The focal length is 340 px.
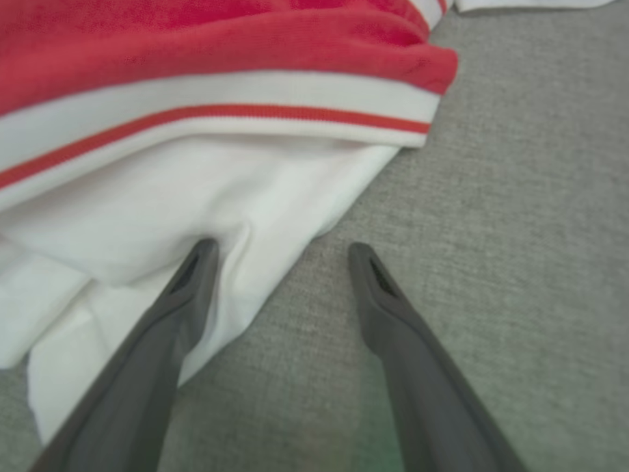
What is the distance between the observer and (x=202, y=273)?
0.09 metres

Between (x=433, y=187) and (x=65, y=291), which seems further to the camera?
(x=433, y=187)

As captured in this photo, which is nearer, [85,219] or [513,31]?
[85,219]

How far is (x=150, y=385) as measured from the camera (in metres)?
0.06

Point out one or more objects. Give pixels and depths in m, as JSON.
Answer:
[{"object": "white sleeve", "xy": [124, 222], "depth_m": 0.083}]

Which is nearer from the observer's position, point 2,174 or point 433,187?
point 2,174

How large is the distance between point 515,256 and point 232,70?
0.311 ft

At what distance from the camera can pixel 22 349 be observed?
0.08 m

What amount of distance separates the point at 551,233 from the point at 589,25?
4.19 inches

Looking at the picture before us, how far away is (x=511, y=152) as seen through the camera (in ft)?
0.38

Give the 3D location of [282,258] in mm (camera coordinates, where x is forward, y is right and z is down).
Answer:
(93, -9, 6)

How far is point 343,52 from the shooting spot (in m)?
0.09

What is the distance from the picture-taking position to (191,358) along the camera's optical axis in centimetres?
8.6

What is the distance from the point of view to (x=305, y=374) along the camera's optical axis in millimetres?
88

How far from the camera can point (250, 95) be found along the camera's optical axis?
86 millimetres

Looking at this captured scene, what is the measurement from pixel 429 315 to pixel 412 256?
0.02 meters

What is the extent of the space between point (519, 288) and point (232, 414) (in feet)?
0.28

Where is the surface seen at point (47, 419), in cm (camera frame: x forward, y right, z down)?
(8.1, -7.1, 4.9)
